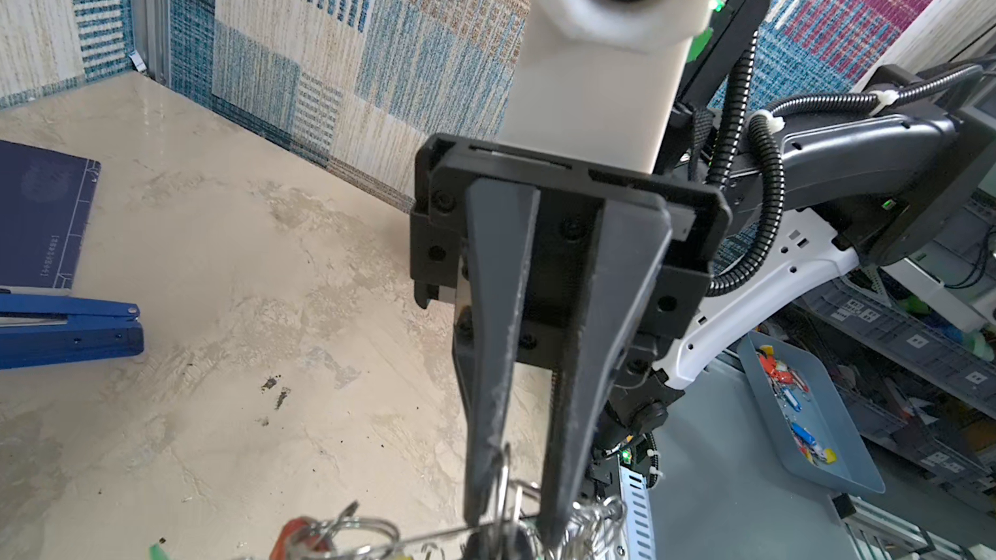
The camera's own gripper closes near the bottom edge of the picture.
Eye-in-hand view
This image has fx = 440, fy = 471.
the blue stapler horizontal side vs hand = left
